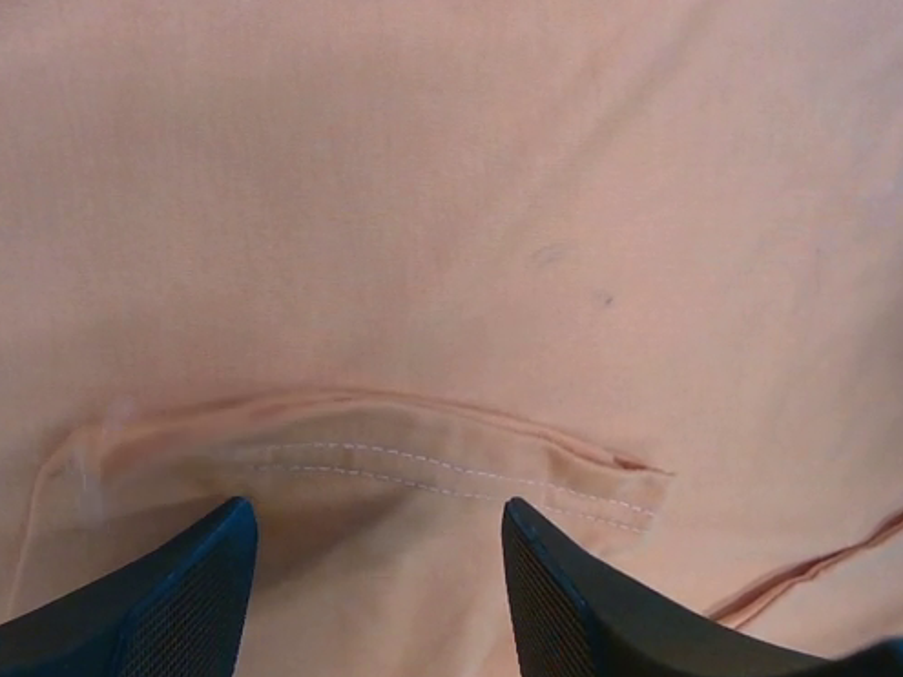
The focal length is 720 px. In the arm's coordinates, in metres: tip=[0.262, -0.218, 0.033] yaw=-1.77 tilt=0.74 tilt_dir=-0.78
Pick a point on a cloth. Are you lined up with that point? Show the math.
Cloth: pixel (382, 260)
Spot straight below the gripper: (346, 491)
Gap right in the picture ≈ 0.010 m
Gap up in the picture ≈ 0.051 m
Picture right, in the arm's axes = (cos(yaw), sin(yaw)) = (cos(-1.77), sin(-1.77)) = (-0.198, -0.980)
Picture up, in the arm's axes = (-sin(yaw), cos(yaw)) = (0.980, -0.198)
Move = gap right × picture right + gap up × picture up = 0.010 × (-0.198, -0.980) + 0.051 × (0.980, -0.198) = (0.048, -0.020) m
Goal = tip + move = (0.262, -0.218) + (0.048, -0.020) = (0.310, -0.238) m
Length of the move = √(0.048² + (-0.020)²) = 0.052 m
Lined up (within 0.02 m)? 0.052 ≥ 0.02, so no
